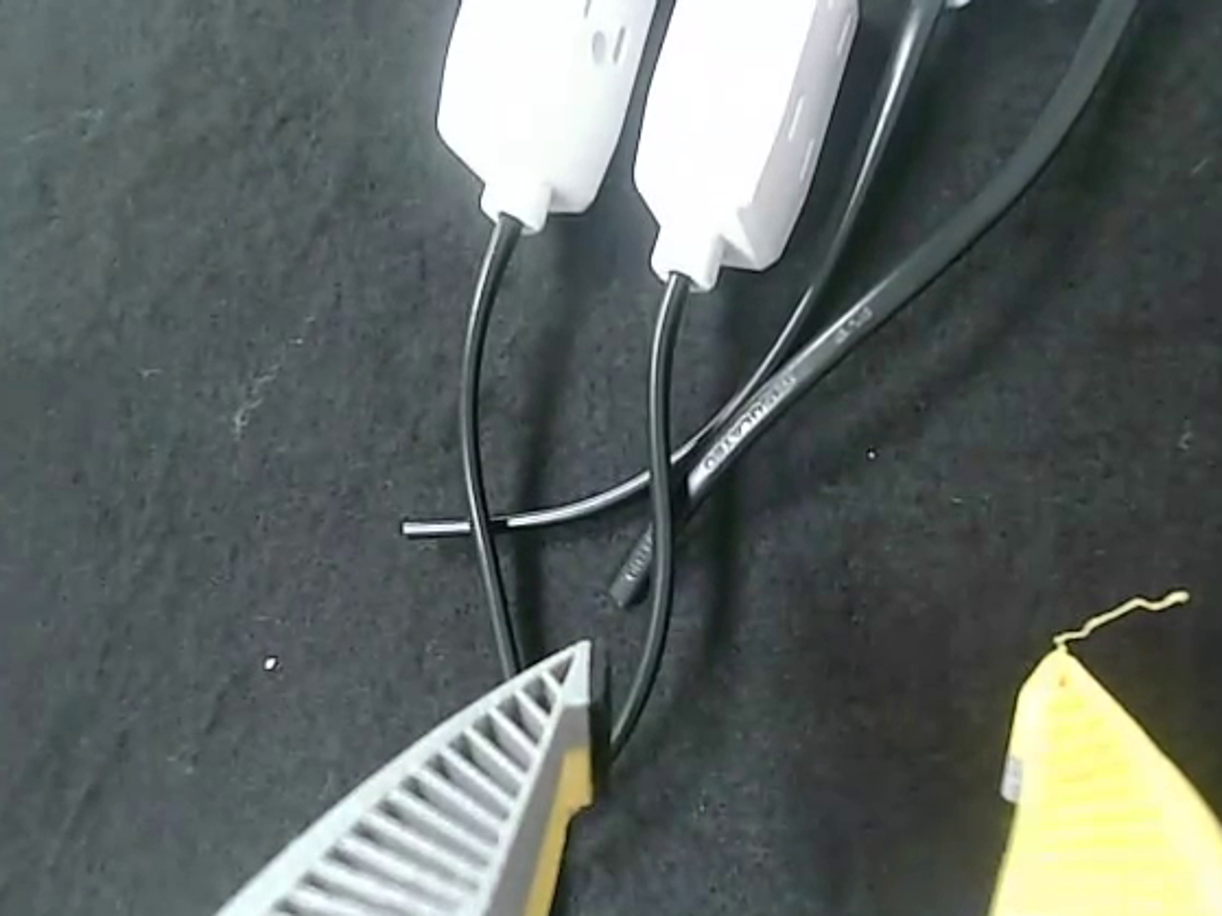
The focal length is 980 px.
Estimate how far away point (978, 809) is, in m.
0.143
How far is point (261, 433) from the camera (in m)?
0.212
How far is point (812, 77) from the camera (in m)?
0.158
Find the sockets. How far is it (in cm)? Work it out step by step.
Location: (547, 99)
Opposite edges: (443, 78), (623, 126)
Size in pixels = √((623 − 443)² + (126 − 78)²) = 186 px
Real size ≈ 3.3 cm
Depth = focal length × real size / size in pixels = 980 × 3.3 / 186 = 17.4 cm
